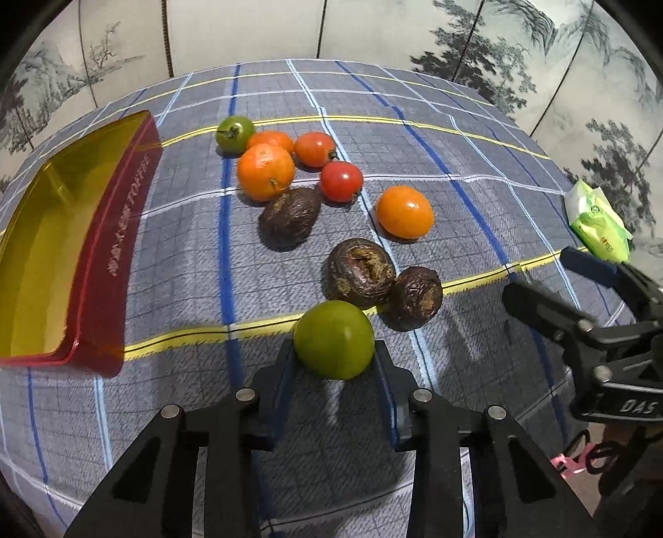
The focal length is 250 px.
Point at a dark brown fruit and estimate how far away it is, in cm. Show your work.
Pixel: (360, 270)
Edge pixels: (327, 261), (391, 283)
Span in the image = √((391 - 327)² + (283 - 261)²) = 68 px
Real span ≈ 3.6 cm
Depth = focal length · real span / span in the image = 250 · 3.6 / 68 = 13.2 cm
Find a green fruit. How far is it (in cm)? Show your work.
Pixel: (335, 340)
Edge pixels: (293, 340), (374, 340)
Span in the image = 374 - 293 = 81 px
Real span ≈ 3.5 cm
Depth = focal length · real span / span in the image = 250 · 3.5 / 81 = 10.8 cm
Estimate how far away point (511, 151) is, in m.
0.308
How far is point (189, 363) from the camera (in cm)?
11.6
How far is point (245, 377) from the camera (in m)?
0.119
